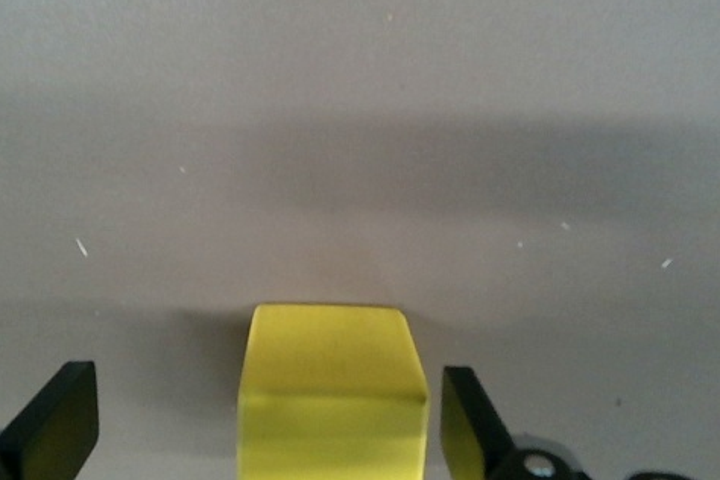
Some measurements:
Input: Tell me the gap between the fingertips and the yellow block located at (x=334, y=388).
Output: Approximately 2.1 cm.
